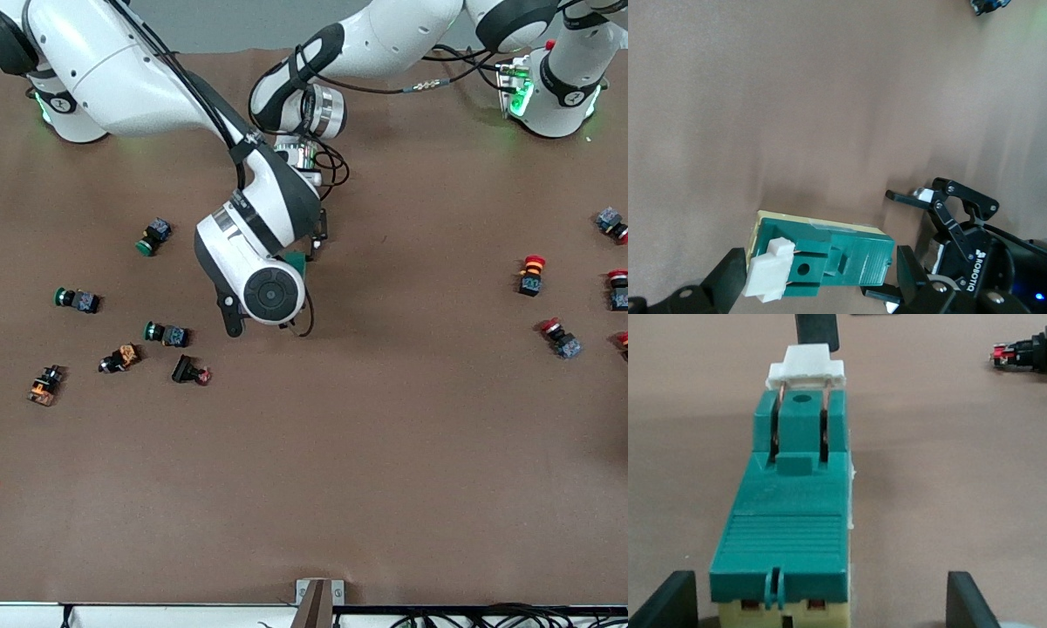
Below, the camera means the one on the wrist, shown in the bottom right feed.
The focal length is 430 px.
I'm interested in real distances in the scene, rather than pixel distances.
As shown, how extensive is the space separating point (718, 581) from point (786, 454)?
0.210 ft

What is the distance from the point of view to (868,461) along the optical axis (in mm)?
240

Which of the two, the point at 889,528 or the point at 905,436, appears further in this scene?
the point at 905,436

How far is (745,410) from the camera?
30.2 centimetres

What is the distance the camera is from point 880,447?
253mm

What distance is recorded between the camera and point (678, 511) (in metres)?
0.21

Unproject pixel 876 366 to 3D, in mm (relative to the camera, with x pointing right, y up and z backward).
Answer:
(34, 93, -370)

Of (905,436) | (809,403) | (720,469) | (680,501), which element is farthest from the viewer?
(905,436)

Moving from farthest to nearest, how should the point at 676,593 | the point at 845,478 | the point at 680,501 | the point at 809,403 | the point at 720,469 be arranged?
the point at 720,469 > the point at 680,501 > the point at 809,403 > the point at 845,478 > the point at 676,593

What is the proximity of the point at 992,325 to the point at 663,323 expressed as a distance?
401 millimetres

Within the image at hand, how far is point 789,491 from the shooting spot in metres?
0.17

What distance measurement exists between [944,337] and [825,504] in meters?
0.34

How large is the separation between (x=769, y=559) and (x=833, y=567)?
0.02 m

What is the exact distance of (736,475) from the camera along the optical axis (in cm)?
23.3

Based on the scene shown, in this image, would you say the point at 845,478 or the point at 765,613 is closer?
the point at 765,613

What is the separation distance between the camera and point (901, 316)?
1.698 feet

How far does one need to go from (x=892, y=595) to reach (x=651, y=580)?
9.4 centimetres

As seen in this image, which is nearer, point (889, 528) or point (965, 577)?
point (965, 577)

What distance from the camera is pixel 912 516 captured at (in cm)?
19.9

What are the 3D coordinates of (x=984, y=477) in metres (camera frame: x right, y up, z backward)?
(0.078, -0.003, -0.224)

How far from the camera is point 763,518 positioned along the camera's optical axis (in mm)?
152

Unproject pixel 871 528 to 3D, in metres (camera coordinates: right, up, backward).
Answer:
(0.015, -0.025, -0.193)

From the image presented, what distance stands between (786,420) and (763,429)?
11 mm
